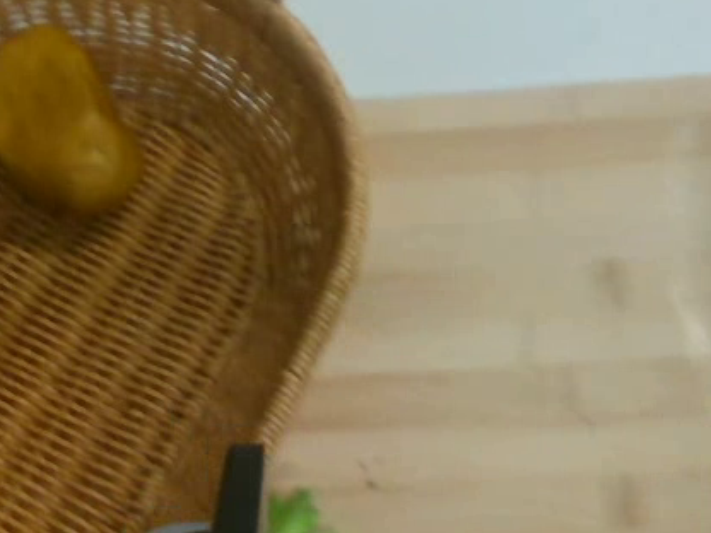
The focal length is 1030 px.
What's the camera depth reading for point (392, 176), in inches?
Approximately 19.0 inches.
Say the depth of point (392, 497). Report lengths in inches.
Approximately 16.8 inches.
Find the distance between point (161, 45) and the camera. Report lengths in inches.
Approximately 18.8 inches.
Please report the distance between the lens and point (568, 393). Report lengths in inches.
Approximately 17.4 inches.
